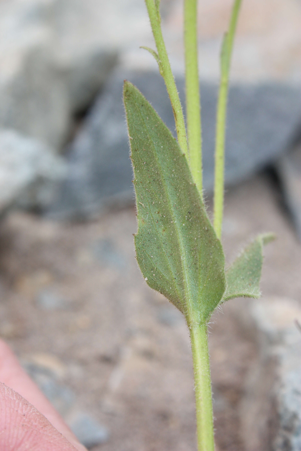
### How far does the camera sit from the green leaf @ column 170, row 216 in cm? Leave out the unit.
10.2

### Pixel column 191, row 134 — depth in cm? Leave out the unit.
10.9

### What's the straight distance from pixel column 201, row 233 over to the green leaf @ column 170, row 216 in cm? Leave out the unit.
0.6

